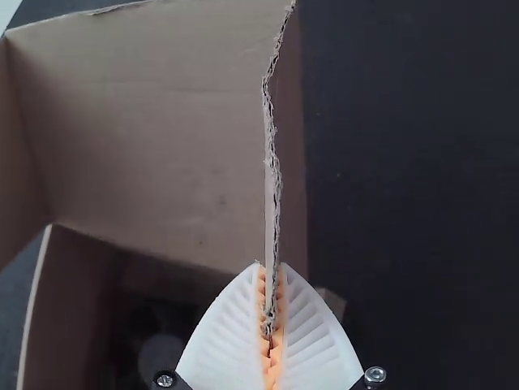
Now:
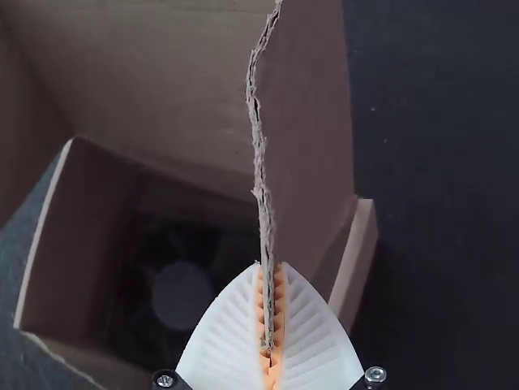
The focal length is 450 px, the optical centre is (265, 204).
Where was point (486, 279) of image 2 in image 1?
[455, 338]
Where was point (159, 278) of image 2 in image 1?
[144, 347]
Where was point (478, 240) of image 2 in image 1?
[447, 300]
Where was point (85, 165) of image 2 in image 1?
[68, 246]
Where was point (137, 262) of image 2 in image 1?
[124, 331]
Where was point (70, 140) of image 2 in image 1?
[50, 225]
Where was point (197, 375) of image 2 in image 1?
on the gripper
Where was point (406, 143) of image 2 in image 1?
[375, 208]
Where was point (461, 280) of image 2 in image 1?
[430, 340]
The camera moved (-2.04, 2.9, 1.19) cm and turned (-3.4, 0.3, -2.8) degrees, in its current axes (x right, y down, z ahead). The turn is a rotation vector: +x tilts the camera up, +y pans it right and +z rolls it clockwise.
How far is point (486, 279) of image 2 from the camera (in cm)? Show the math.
Same point in image 1: (455, 338)
Lens distortion: too large to triangulate
Depth ≈ 23.7 cm
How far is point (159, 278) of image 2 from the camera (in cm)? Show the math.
Same point in image 1: (144, 347)
Lens distortion: too large to triangulate
Depth ≈ 26.6 cm
